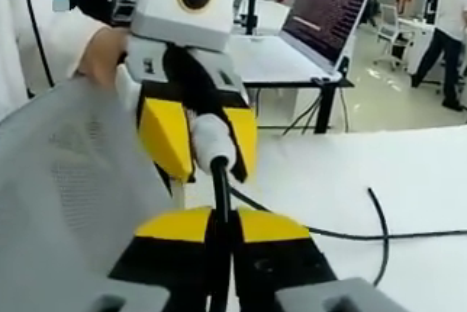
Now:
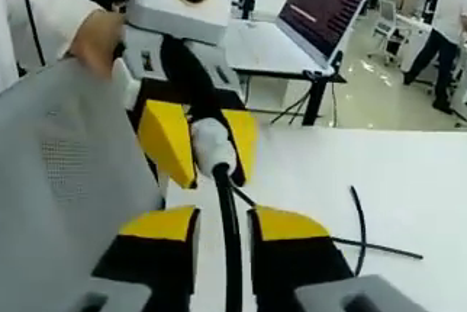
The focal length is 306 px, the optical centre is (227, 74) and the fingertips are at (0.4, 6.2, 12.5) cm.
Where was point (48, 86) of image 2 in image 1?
[58, 104]
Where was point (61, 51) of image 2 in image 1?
[70, 71]
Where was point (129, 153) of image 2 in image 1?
[141, 167]
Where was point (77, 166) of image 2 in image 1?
[89, 180]
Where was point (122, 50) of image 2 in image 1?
[124, 57]
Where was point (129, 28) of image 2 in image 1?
[132, 37]
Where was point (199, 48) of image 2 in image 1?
[202, 55]
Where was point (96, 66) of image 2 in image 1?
[105, 82]
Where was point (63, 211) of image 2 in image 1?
[74, 224]
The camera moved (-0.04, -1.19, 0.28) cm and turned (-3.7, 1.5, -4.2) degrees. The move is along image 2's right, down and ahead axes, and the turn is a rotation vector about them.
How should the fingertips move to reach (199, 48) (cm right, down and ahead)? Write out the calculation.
Same point in image 1: (202, 55)
Lens distortion: small
Corrected for the turn = (202, 55) rotated by (3.7, -1.5, 4.2) degrees = (196, 33)
Shift in y = 33 - 48 = -15 px
Pixels from centre = 33 - 74 = -41 px
Depth = (focal length * move down - pixels from centre * move ahead) / shift = (306 * (-1.19) - (-41) * 0.28) / (-15) = (-364.14 - (-11.48)) / (-15) = -352.66 / (-15) = 23.5 cm
Right of the camera = (x - centre x) * depth / focal length = (199 - 227) * 23.5 / 306 = -2.2 cm
Down from the camera = (y - centre y) * depth / focal length = (48 - 74) * 23.5 / 306 = -2.0 cm
From the fingertips = (right, down, depth) - fingertips = (-2.2, -2.0, 23.5) - (0.4, 6.2, 12.5) = (-2.6, -8.2, 11.0) cm
Between the fingers? no
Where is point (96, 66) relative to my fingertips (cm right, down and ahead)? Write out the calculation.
Same point in image 1: (105, 82)
Lens distortion: small
Corrected for the turn = (105, 82) rotated by (3.7, -1.5, 4.2) degrees = (96, 53)
Shift in y = 53 - 66 = -13 px
Pixels from centre = 53 - 74 = -21 px
Depth = (focal length * move down - pixels from centre * move ahead) / shift = (306 * (-1.19) - (-21) * 0.28) / (-13) = (-364.14 - (-5.88)) / (-13) = -358.26 / (-13) = 27.6 cm
Right of the camera ≈ -12.6 cm
Down from the camera ≈ -0.8 cm
From the fingertips = (right, down, depth) - fingertips = (-12.6, -0.8, 27.6) - (0.4, 6.2, 12.5) = (-13.0, -7.0, 15.1) cm
Between the fingers? no
